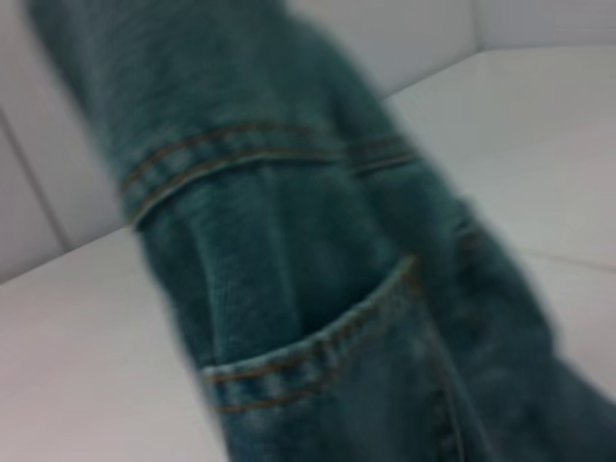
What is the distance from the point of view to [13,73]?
57.8 centimetres

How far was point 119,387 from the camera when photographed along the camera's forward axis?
0.391m

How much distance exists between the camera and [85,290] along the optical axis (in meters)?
0.548

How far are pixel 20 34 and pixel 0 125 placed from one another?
91mm

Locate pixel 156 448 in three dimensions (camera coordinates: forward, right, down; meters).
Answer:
(0.328, -0.088, 0.121)

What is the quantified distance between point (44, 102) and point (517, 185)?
473 mm

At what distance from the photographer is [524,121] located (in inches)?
26.24

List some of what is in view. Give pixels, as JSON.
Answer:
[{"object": "patch pocket", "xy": [327, 375]}]

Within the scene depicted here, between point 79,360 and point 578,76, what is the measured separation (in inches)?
26.98

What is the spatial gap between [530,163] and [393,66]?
0.400 metres

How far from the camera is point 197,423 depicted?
33.8cm

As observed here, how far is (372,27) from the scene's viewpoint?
2.824 ft

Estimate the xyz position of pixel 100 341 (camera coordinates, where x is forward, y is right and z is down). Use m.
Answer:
(0.454, -0.165, 0.084)

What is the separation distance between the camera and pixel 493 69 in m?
0.912

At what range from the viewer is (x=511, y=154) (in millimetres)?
590

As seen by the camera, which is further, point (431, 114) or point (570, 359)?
point (431, 114)

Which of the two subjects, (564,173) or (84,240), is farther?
(84,240)

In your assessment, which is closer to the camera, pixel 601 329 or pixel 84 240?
pixel 601 329
